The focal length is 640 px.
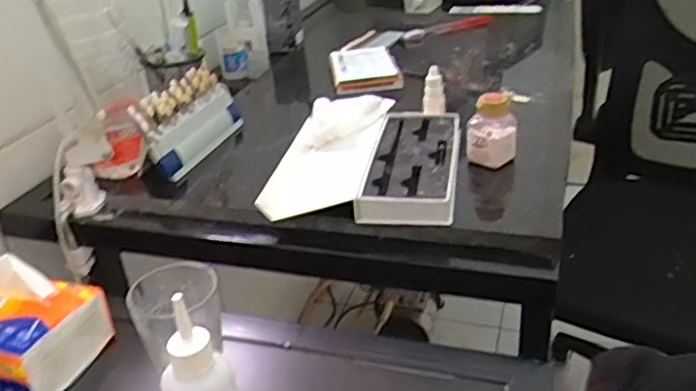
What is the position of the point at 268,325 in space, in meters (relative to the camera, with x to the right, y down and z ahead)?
(-0.072, 0.118, 0.586)

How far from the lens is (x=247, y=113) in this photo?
1115 millimetres

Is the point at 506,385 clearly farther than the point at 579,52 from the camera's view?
No

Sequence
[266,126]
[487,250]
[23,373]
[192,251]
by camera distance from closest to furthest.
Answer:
[23,373], [487,250], [192,251], [266,126]

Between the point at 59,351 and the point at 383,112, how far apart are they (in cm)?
45.4

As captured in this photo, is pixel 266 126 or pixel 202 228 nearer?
pixel 202 228

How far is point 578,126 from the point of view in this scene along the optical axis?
127.7 cm

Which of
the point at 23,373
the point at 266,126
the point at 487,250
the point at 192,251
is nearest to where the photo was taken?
the point at 23,373

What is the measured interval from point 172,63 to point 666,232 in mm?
996

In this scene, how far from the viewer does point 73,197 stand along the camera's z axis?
0.688 meters

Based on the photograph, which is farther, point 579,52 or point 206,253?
point 579,52

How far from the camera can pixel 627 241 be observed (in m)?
1.313

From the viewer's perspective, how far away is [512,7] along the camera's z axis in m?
1.293

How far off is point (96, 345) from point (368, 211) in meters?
0.269

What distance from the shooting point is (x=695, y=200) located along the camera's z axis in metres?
1.252

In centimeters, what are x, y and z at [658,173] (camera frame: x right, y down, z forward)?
(61.2, -4.4, 126.7)

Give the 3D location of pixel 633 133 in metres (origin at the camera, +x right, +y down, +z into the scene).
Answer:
(0.539, -0.117, 1.217)

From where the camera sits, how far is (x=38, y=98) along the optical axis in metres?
0.712

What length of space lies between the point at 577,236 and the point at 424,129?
0.747m

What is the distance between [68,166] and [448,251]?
1.338ft

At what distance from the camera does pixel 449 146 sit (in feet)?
2.281

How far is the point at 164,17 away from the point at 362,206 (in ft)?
1.791

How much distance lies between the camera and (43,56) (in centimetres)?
69.6
